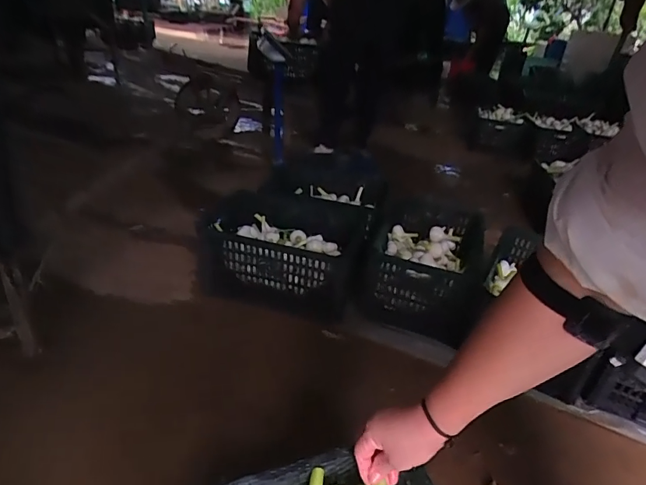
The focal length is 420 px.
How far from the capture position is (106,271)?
1.252 meters

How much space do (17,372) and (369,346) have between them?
0.814m

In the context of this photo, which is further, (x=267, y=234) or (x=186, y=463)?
(x=267, y=234)

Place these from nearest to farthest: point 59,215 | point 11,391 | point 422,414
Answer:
point 422,414 < point 11,391 < point 59,215

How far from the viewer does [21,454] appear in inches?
35.19

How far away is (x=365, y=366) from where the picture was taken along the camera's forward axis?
1.083 metres

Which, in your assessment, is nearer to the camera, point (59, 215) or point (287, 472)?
point (287, 472)

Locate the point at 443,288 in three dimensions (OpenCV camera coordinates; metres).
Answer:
(0.325, 0.123, 1.140)

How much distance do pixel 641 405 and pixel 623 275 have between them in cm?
96.4

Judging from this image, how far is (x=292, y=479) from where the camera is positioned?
19.55 inches

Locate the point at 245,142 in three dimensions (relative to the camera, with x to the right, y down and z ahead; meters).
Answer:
(-0.499, -0.641, 2.711)

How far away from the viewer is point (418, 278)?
3.739 feet

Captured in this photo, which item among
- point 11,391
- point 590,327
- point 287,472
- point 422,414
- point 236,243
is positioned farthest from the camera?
point 236,243

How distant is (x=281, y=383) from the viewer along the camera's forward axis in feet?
3.462

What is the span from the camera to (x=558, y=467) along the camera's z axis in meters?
0.880

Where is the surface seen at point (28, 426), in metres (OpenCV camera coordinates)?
(-0.635, 0.397, 0.911)

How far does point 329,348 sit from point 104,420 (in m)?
0.554

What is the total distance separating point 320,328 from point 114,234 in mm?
788

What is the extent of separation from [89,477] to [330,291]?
0.697 m

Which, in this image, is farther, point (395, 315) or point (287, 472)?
point (395, 315)

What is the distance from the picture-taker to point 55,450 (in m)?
0.921

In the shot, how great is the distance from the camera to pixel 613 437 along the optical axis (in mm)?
946

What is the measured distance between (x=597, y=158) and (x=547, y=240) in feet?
0.224
